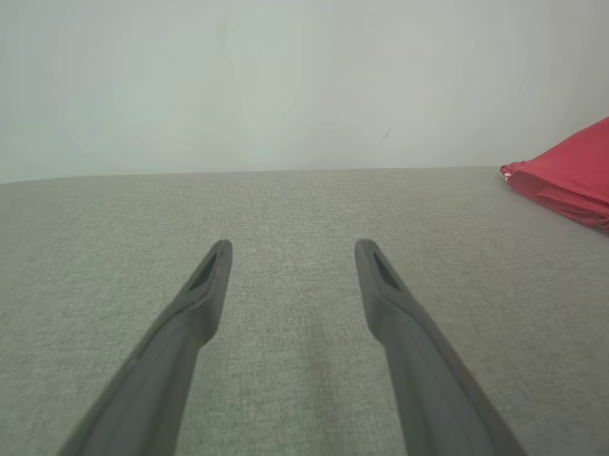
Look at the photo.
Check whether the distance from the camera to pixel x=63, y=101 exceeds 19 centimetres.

yes

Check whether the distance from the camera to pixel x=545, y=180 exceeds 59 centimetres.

no

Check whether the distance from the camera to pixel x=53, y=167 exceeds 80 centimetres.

no

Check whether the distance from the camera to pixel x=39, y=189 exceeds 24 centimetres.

yes

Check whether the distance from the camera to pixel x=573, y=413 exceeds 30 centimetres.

no

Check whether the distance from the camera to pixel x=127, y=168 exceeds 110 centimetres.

no

